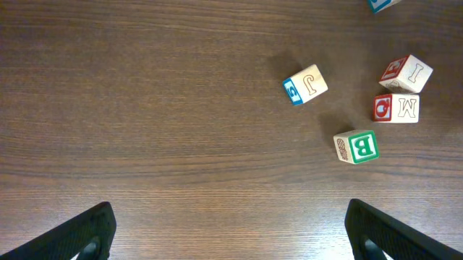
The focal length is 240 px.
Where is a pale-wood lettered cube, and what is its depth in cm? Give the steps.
Location: (304, 86)
Endpoints: (288, 95), (321, 76)
Size in pixels = sqrt((321 - 288)^2 + (95 - 76)^2) = 38 px
Physical size: about 3.9 cm
Depth = focal length * physical size / size in pixels = 240 * 3.9 / 38 = 24.6 cm
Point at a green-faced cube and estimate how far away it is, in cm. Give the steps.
Location: (357, 151)
Endpoints: (352, 131), (360, 162)
Size in pixels = sqrt((360 - 352)^2 + (162 - 131)^2) = 32 px
Physical size: about 3.4 cm
Depth = focal length * physical size / size in pixels = 240 * 3.4 / 32 = 25.5 cm
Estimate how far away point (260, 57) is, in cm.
26.6
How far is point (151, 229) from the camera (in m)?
0.259
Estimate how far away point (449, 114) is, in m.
0.282
